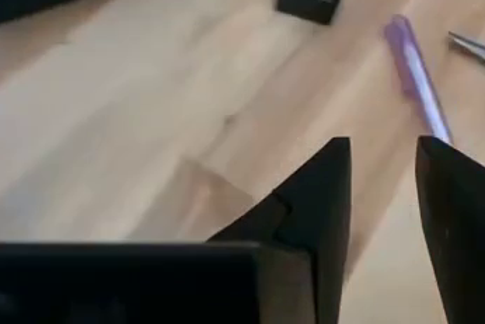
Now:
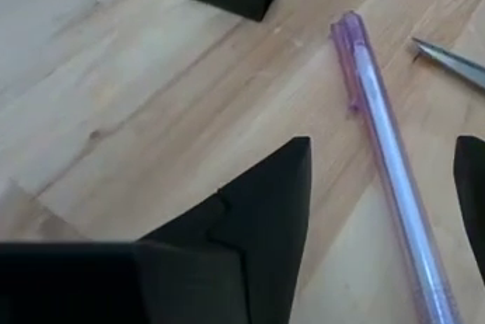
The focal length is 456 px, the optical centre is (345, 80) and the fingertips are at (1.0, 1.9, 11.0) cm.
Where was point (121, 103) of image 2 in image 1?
[240, 95]
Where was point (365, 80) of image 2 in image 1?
[413, 70]
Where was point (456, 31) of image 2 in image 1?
[482, 23]
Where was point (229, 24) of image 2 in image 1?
[307, 29]
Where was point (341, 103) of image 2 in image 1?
[397, 89]
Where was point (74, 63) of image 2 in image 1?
[202, 68]
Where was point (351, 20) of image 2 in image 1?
[399, 22]
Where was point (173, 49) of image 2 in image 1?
[269, 53]
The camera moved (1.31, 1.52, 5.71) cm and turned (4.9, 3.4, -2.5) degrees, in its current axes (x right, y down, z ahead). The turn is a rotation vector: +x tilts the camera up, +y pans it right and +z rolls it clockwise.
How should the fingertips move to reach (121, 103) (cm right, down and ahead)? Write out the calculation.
In image 1: (240, 95)
Lens distortion: small
Without the rotation = (240, 95) rotated by (-4.9, -3.4, 2.5) degrees = (209, 129)
Shift in x = 209 - 121 = 88 px
Pixels from centre = 209 - 345 = -136 px
Depth = (focal length × move right - pixels from centre × move ahead) / shift = (456 × 1.31 - (-136) × 5.71) / 88 = (597.36 - (-776.56)) / 88 = 1373.92 / 88 = 15.6 cm
Right of the camera = (x - centre x) × depth / focal length = (121 - 345) × 15.6 / 456 = -7.7 cm
Down from the camera = (y - centre y) × depth / focal length = (103 - 80) × 15.6 / 456 = 0.8 cm
Offset = (right, down, depth) - fingertips = (-7.7, 0.8, 15.6) - (1.0, 1.9, 11.0) = (-8.7, -1.1, 4.6) cm
Is that point where the fingertips would close? no
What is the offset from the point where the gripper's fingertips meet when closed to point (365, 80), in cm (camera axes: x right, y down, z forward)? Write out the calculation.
In image 1: (413, 70)
Lens distortion: small
Without the rotation = (413, 70) rotated by (-4.9, -3.4, 2.5) degrees = (385, 111)
Shift in y = 111 - 80 = 31 px
Pixels from centre = 111 - 80 = 31 px
Depth = (focal length × move down - pixels from centre × move ahead) / shift = (456 × 1.52 - 31 × 5.71) / 31 = (693.12 - 177.01) / 31 = 516.11 / 31 = 16.6 cm
Right of the camera = (x - centre x) × depth / focal length = (365 - 345) × 16.6 / 456 = 0.7 cm
Down from the camera = (y - centre y) × depth / focal length = (80 - 80) × 16.6 / 456 = 0.0 cm
Offset = (right, down, depth) - fingertips = (0.7, 0.0, 16.6) - (1.0, 1.9, 11.0) = (-0.3, -1.9, 5.6) cm
Is that point where the fingertips would close? no
